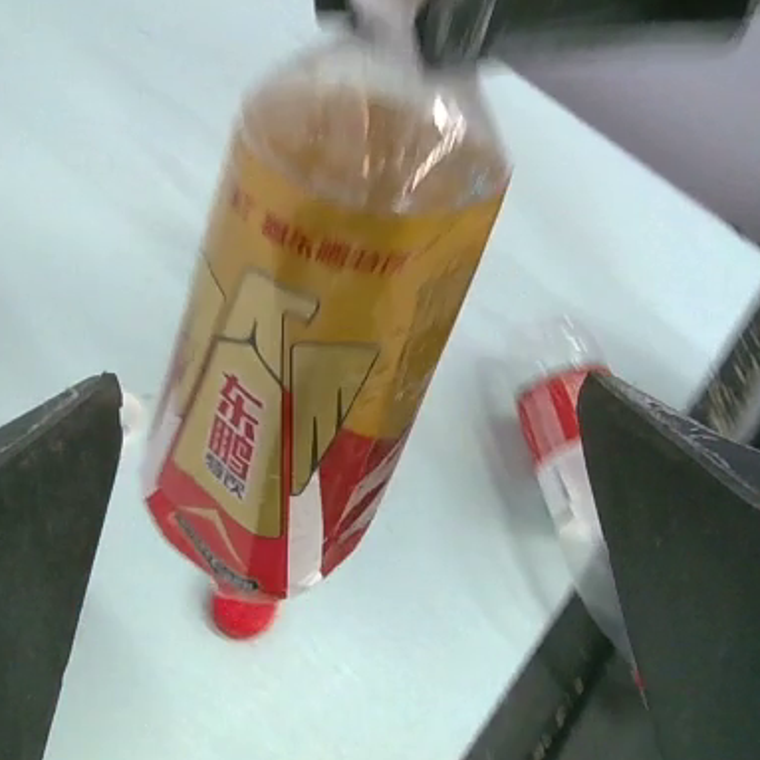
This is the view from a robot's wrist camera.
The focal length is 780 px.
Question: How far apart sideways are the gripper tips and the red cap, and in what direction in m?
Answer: 0.055 m to the left to line up with the red cap.

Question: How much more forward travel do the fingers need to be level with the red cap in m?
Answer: Estimated 0.036 m.

